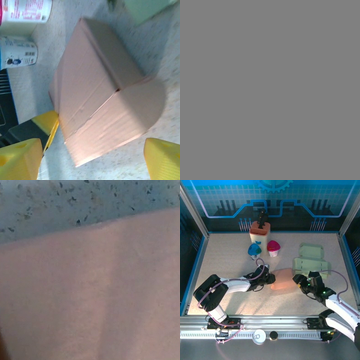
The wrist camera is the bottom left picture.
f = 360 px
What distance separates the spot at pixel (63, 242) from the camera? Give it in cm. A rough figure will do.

~11 cm

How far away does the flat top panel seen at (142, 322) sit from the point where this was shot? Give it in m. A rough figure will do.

~0.12 m

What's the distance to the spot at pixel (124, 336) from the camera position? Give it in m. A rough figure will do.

~0.11 m

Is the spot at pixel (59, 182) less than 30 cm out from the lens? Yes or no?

Yes

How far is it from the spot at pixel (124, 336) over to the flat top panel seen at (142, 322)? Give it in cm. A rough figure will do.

~1 cm

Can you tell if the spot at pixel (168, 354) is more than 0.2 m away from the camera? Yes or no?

No

